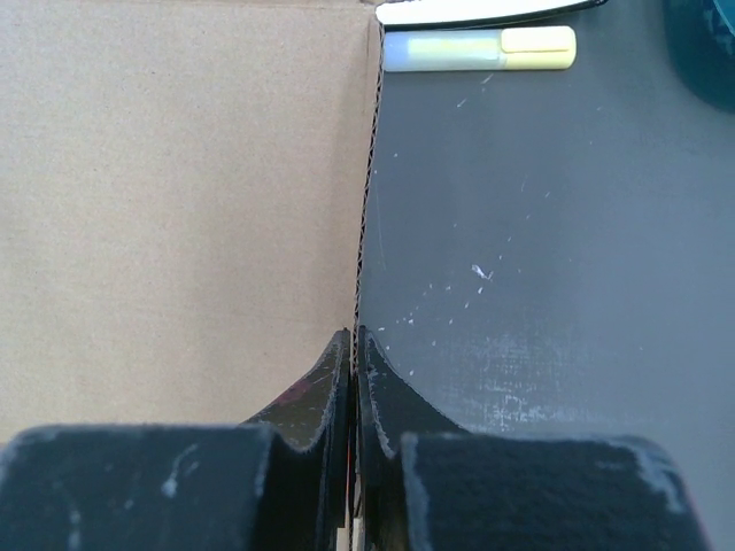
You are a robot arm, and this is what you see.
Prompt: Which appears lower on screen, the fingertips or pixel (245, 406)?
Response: Pixel (245, 406).

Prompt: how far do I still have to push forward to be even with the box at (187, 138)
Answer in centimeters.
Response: 15 cm.

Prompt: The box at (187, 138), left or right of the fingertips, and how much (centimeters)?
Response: Left: 10 cm.

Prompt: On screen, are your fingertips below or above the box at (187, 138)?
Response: Below.

